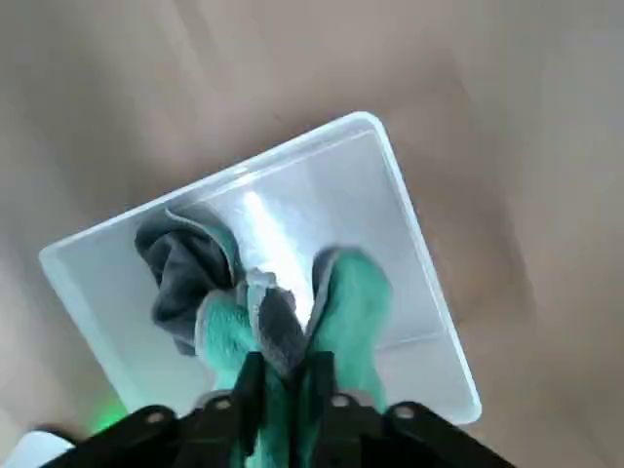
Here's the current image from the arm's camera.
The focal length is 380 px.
the green cloth at pixel (356, 294) left/right of gripper:
right
the green cloth at pixel (356, 294) forward separation from fingertips along the gripper's pointing direction:
0.4 inches
